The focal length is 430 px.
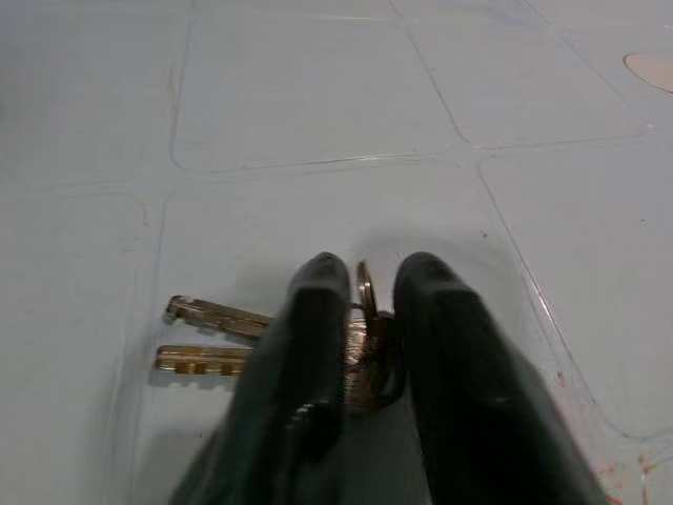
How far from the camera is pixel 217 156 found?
0.14 metres

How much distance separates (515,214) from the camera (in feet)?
0.47

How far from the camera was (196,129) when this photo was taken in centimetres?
15.2

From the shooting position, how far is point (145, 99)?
16.1 centimetres

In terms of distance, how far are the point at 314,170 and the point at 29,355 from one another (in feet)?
0.31

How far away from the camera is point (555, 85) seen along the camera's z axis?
0.661 ft

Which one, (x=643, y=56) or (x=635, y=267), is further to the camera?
(x=643, y=56)

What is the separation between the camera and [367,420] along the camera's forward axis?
9.3 centimetres

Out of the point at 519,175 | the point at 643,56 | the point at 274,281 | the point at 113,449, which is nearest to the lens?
the point at 113,449

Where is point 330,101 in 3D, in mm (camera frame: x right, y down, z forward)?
(-2, -59, 173)

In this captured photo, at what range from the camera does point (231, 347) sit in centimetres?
10.3

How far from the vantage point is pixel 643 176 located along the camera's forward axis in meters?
0.17

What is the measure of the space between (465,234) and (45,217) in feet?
0.41

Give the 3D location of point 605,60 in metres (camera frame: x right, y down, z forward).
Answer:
(0.140, -0.097, 0.223)

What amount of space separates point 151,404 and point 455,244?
0.306 feet

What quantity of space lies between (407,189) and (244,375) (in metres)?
0.10

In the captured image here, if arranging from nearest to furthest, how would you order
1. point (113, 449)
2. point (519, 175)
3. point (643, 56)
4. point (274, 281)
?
1. point (113, 449)
2. point (274, 281)
3. point (519, 175)
4. point (643, 56)

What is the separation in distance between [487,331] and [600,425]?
5.8 cm

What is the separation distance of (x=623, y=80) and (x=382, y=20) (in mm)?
123

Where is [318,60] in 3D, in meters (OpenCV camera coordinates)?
(-0.008, -0.084, 0.192)

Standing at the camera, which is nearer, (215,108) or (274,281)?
(274,281)

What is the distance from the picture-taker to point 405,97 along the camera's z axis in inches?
7.12
